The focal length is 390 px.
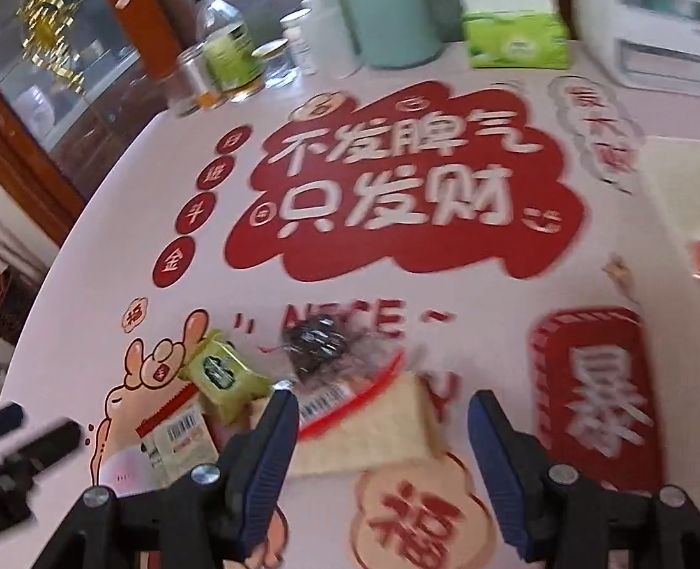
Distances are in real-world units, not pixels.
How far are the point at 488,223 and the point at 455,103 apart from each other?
0.617 ft

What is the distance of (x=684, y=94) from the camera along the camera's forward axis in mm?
313

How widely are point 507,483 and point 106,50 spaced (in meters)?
1.95

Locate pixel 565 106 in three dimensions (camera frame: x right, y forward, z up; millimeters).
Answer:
(229, 345, 197)

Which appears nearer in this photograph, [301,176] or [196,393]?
[196,393]

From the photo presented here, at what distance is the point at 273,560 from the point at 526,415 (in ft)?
0.58

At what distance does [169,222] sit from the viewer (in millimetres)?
414

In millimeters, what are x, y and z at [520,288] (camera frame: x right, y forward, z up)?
(116, 247, -2)

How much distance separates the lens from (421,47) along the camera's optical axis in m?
0.45

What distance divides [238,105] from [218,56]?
8.8 centimetres

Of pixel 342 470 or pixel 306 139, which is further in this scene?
pixel 306 139

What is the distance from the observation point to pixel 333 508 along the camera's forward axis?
20.2 cm

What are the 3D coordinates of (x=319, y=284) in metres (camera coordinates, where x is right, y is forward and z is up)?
(-0.023, 0.298, 0.000)

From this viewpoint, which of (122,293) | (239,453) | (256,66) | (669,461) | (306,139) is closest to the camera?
(239,453)

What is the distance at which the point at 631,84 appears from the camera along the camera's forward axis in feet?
1.10

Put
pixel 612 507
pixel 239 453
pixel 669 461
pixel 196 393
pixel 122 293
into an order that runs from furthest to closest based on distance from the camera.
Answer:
1. pixel 122 293
2. pixel 196 393
3. pixel 669 461
4. pixel 239 453
5. pixel 612 507

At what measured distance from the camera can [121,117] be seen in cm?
134.1

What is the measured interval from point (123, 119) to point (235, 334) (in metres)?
1.57

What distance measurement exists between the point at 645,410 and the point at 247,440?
22.0 cm

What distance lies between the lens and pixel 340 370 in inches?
9.25

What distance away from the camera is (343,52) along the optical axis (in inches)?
18.93

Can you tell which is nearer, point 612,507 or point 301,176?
point 612,507

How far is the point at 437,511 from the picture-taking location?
0.19 metres
